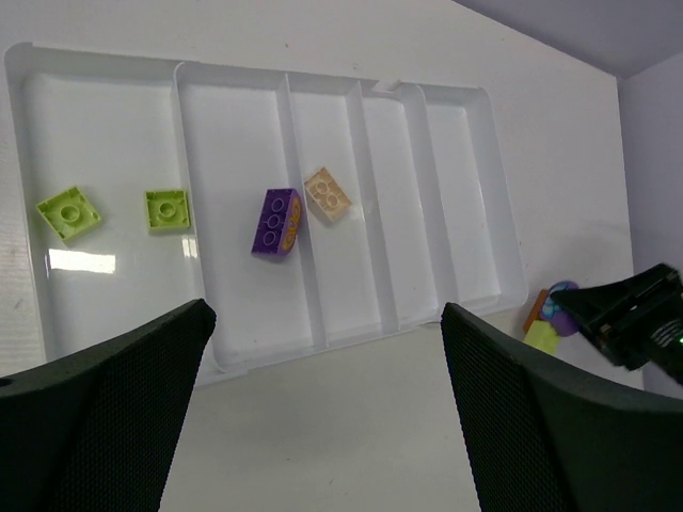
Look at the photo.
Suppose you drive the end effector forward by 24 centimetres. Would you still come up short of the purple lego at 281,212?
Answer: no
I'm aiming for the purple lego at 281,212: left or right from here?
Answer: left
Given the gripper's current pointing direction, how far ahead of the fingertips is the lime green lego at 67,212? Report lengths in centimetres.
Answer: roughly 14.3 centimetres
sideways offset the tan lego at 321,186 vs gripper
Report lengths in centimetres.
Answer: left: 1.5 centimetres
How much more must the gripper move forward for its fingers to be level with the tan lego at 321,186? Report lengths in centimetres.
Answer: roughly 23.3 centimetres
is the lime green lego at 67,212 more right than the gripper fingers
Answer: no
